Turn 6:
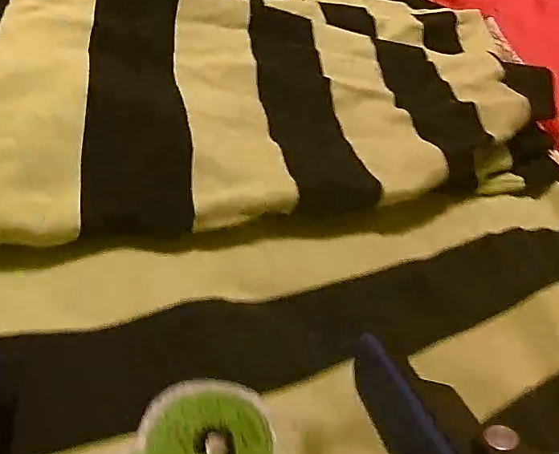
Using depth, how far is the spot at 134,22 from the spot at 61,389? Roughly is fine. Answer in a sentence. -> The estimated distance from the spot at 61,389 to the spot at 134,22 is 0.17 meters.
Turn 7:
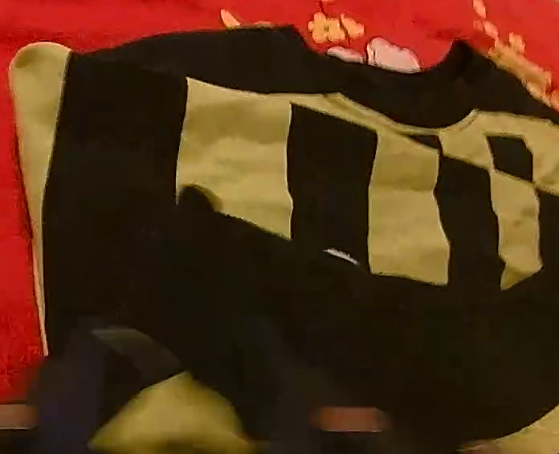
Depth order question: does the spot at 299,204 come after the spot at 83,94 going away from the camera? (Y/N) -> Y
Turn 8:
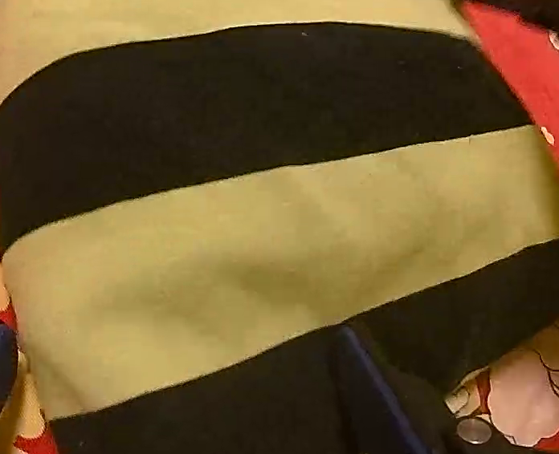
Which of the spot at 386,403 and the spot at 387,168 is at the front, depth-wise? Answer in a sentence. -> Of the spot at 386,403 and the spot at 387,168, the lower depth value goes to the spot at 386,403.
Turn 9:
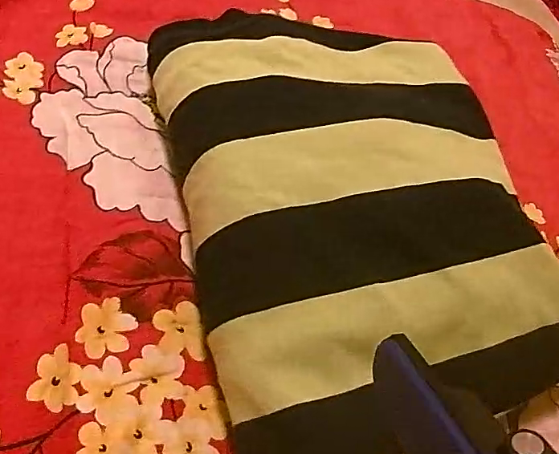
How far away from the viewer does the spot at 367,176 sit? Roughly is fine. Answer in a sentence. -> From where the picture was taken, the spot at 367,176 is about 0.22 meters away.
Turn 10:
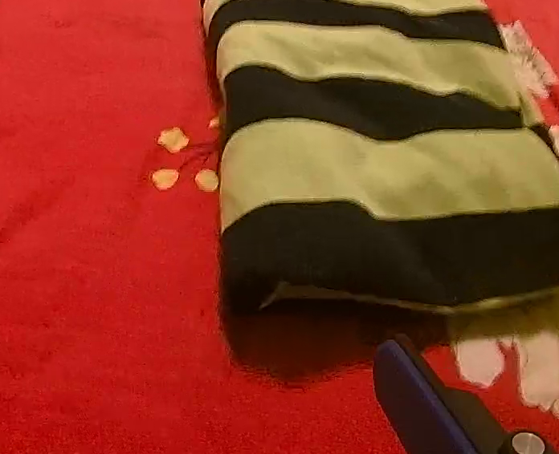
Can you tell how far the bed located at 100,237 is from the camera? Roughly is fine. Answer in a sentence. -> The depth of the bed located at 100,237 is 0.21 meters.
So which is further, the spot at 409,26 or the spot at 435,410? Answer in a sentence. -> Ranking the spot at 409,26 and the spot at 435,410 by depth, the farther comes out as the spot at 409,26.
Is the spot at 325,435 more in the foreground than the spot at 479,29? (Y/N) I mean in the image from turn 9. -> Y
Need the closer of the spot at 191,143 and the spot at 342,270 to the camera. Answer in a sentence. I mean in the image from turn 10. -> Out of the spot at 191,143 and the spot at 342,270, closest to the camera is the spot at 342,270.
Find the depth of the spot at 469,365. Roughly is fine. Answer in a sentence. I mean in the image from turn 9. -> The image puts the spot at 469,365 at a depth of 0.20 meters.
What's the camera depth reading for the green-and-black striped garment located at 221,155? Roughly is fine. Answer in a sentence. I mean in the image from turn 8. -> The distance from the camera to the green-and-black striped garment located at 221,155 comes out to 0.11 meters.
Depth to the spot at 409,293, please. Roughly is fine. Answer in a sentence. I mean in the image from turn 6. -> The range from the camera to the spot at 409,293 is 0.21 meters.
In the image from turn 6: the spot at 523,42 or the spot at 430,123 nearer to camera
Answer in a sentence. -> The spot at 523,42 and the spot at 430,123 differ in depth, and the closer of them is the spot at 430,123.
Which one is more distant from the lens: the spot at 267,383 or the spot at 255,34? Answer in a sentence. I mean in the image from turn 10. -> Measured from the camera, the farther of the spot at 267,383 and the spot at 255,34 is the spot at 255,34.
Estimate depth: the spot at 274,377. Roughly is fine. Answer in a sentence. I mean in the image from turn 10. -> The camera is separated from the spot at 274,377 by 0.20 meters.
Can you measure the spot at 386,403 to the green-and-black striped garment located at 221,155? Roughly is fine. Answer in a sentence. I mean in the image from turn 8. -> The estimated distance from the green-and-black striped garment located at 221,155 to the spot at 386,403 is 0.06 meters.
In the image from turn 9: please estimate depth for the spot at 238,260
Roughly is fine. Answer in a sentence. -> In camera coordinates, the spot at 238,260 has a depth of 0.20 meters.
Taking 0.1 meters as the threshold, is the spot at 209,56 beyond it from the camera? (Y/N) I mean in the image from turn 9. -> Y
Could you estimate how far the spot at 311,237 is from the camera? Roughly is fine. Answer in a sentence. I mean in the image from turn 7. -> The spot at 311,237 lies at roughly 0.18 meters from the camera.
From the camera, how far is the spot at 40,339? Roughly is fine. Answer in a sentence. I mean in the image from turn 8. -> From the lens, the spot at 40,339 is about 0.10 meters away.
